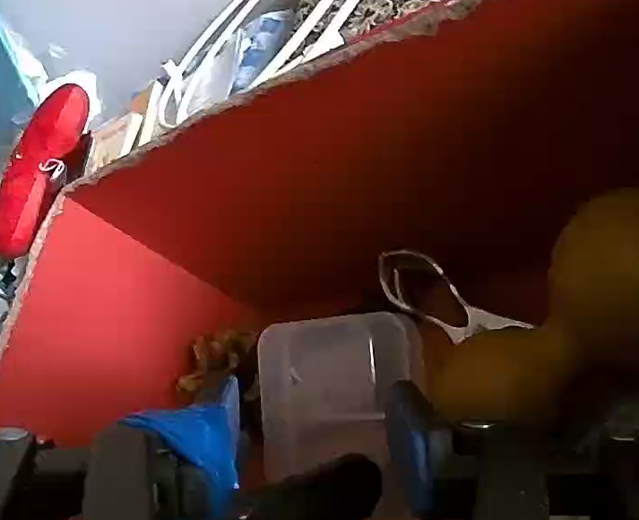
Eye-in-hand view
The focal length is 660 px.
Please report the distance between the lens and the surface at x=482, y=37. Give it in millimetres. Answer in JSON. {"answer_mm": 150}
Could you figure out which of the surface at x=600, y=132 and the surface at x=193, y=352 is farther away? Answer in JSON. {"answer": "surface at x=193, y=352"}
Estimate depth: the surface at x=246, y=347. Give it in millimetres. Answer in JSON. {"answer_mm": 286}
